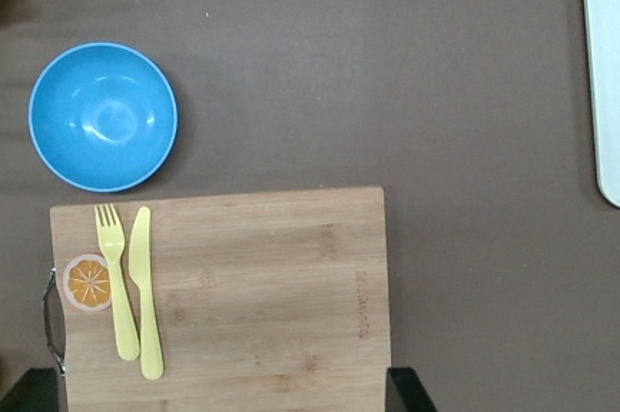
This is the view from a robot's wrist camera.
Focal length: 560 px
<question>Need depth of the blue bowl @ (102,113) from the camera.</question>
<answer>53.9 centimetres</answer>
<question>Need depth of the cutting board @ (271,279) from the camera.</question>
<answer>54.9 centimetres</answer>
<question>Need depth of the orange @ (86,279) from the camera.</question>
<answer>54.7 centimetres</answer>
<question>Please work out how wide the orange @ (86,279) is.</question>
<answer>4.6 centimetres</answer>
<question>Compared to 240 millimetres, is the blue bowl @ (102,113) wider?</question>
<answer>no</answer>
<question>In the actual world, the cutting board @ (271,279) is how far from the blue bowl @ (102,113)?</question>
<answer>23.2 centimetres</answer>
